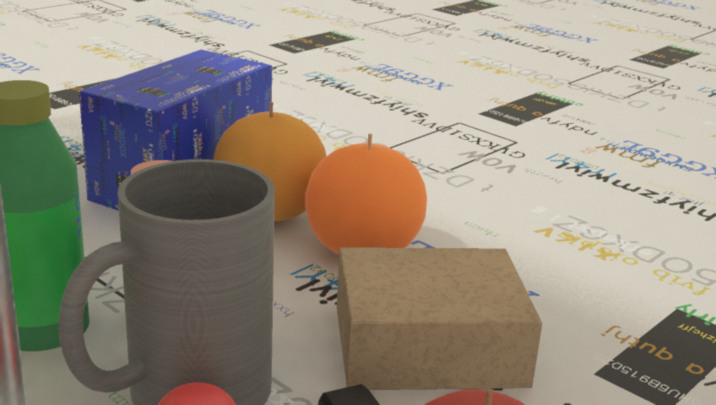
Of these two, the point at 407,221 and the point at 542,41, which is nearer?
the point at 407,221

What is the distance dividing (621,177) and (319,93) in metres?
0.30

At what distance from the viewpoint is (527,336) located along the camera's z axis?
46.7 cm

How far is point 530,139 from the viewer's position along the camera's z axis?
812 millimetres

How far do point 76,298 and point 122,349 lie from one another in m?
0.11

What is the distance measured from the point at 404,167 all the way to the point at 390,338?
14.3 cm

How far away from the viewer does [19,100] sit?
441 mm

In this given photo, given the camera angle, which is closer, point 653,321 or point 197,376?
point 197,376

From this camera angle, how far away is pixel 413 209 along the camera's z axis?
1.862 ft

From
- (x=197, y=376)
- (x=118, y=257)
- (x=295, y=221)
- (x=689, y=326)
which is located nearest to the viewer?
(x=118, y=257)

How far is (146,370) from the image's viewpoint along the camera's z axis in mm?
430

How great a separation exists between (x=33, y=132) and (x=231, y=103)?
0.22m

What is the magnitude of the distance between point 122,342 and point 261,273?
12.1cm

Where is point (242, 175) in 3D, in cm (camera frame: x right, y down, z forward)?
(-5.5, -1.3, 44.8)

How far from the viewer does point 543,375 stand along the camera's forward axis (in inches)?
19.37

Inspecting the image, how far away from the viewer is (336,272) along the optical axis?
0.58 metres

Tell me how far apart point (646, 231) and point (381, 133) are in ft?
0.82

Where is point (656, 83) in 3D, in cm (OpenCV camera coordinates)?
(31.4, -12.5, 98.2)

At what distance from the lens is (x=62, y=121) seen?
0.79 m

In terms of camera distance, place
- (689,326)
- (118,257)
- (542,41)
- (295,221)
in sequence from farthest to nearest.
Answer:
(542,41), (295,221), (689,326), (118,257)

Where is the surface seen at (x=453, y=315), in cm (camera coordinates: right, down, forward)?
(4.8, 5.6, 46.4)

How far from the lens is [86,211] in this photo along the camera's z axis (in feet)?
2.10

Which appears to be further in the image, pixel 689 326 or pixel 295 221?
pixel 295 221
